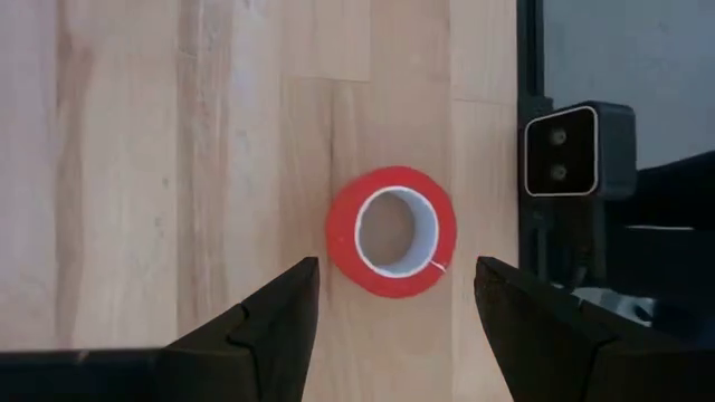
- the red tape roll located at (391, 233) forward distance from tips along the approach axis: 7.8 centimetres
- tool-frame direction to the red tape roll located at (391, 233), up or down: down
